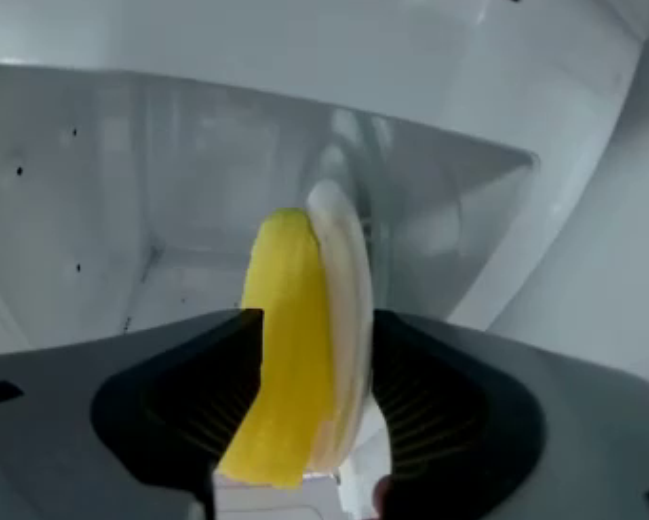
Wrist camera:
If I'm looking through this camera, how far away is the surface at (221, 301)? 355 mm
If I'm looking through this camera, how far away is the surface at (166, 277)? 347 mm
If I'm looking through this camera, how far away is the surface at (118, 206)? 274 mm
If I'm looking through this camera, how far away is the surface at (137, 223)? 319 mm
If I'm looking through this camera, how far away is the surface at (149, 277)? 336 mm
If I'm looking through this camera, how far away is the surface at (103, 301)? 267 mm
